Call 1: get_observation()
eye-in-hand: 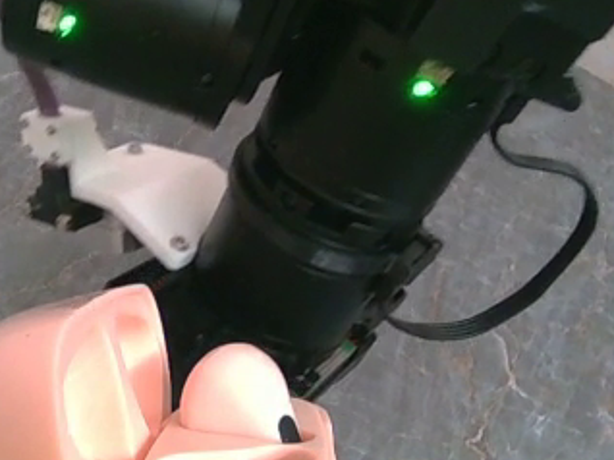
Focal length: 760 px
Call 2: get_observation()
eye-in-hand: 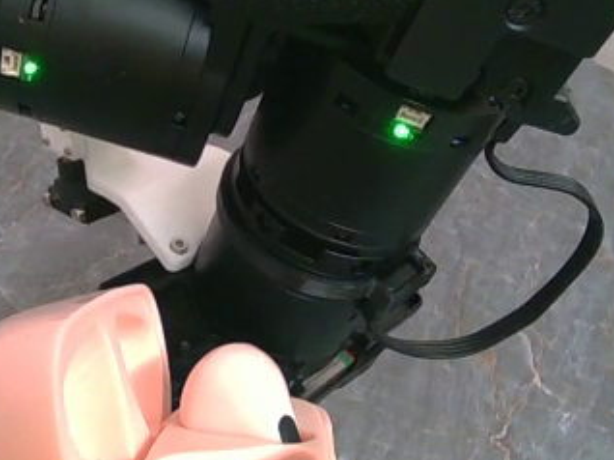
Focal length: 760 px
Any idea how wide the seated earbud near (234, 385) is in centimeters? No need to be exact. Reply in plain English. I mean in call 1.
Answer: To grasp the seated earbud near (234, 385), the gripper must open about 1 cm.
